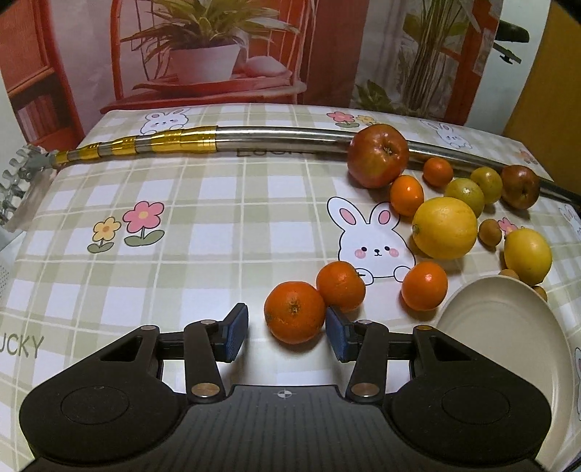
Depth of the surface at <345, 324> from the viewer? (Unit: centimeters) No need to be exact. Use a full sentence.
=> The range from the camera to the surface at <345, 324> is 11 cm.
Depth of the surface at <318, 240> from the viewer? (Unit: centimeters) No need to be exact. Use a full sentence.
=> The range from the camera to the surface at <318, 240> is 22 cm.
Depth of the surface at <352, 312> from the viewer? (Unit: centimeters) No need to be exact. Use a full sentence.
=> The range from the camera to the surface at <352, 312> is 19 cm.
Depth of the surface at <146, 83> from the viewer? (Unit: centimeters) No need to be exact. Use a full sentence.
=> The range from the camera to the surface at <146, 83> is 45 cm.
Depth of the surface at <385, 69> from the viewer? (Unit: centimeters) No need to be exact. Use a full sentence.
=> The range from the camera to the surface at <385, 69> is 50 cm.
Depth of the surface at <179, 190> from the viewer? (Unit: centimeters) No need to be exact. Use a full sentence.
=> The range from the camera to the surface at <179, 190> is 25 cm.
